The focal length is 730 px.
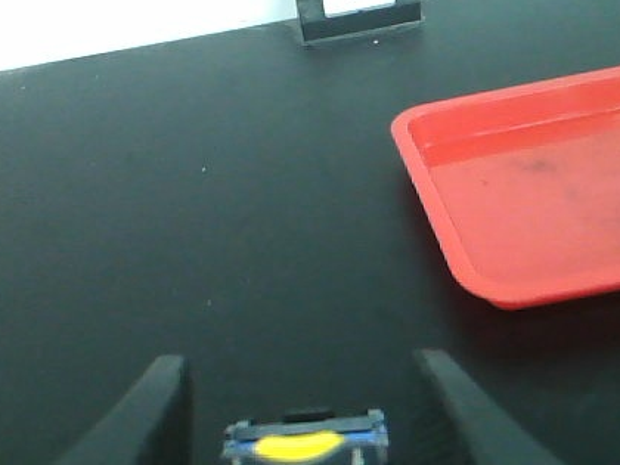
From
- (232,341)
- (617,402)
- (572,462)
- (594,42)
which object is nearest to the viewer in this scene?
(572,462)

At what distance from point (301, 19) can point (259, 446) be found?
809 millimetres

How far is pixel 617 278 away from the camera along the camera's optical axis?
431mm

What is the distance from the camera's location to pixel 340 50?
33.32 inches

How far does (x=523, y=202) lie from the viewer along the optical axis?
1.810ft

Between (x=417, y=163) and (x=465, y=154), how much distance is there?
0.250ft

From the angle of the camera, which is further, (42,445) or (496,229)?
(496,229)

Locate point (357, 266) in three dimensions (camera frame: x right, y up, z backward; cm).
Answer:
(3.5, -2.5, -52.7)

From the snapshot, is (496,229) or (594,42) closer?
(496,229)

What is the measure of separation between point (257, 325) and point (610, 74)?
0.38 m

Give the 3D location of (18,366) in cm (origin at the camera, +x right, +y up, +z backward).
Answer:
(-19.6, -9.0, -49.5)

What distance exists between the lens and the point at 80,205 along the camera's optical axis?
0.66 meters

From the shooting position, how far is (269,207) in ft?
1.99

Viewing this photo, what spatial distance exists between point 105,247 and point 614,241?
1.263ft

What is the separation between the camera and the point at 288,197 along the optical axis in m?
0.61

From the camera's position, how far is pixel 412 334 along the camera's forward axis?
465 mm

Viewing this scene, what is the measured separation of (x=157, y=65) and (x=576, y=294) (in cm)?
60.8

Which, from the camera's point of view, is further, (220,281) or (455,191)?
(455,191)

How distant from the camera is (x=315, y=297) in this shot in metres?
0.51

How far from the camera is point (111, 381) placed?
47.2 cm

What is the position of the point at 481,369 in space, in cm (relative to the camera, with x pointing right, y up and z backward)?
(10.1, -8.1, -43.4)

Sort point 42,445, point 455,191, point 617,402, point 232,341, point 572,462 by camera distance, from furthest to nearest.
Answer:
point 455,191
point 232,341
point 42,445
point 617,402
point 572,462

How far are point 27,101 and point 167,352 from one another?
0.51 meters
